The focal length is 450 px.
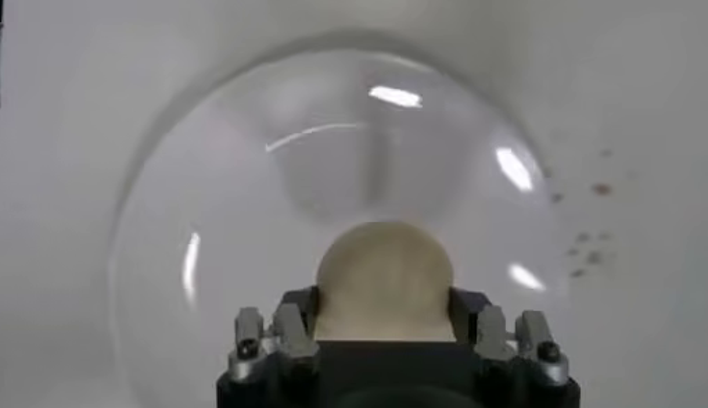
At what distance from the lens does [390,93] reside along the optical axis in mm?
315

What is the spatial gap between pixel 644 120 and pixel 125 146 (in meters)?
0.399

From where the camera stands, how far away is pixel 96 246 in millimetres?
307

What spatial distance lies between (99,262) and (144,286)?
38 millimetres

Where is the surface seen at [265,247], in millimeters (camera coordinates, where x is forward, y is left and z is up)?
(319, 62, -30)

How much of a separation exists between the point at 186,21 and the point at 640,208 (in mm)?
380

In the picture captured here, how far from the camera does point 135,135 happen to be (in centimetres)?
30.6

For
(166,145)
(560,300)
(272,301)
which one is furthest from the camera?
(560,300)

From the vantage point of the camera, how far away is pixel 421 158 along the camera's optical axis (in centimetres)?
33.0

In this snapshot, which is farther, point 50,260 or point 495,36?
point 495,36

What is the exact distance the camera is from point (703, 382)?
0.390 metres

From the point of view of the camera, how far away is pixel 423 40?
33.1cm

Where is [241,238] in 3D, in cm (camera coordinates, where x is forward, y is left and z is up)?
(31.5, 7.7, -2.3)

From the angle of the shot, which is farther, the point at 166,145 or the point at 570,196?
the point at 570,196

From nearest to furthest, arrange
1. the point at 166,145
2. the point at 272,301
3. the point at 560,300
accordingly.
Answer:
the point at 166,145 < the point at 272,301 < the point at 560,300

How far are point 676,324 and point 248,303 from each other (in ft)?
1.168

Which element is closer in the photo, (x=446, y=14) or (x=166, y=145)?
(x=166, y=145)

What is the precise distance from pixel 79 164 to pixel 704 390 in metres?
0.530

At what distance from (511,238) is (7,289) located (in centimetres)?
35.1

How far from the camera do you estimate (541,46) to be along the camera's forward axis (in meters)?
0.346

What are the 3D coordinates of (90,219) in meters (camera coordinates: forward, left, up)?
(0.305, 0.176, -0.011)

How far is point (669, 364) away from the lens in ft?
1.260

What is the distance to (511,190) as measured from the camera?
0.338 metres
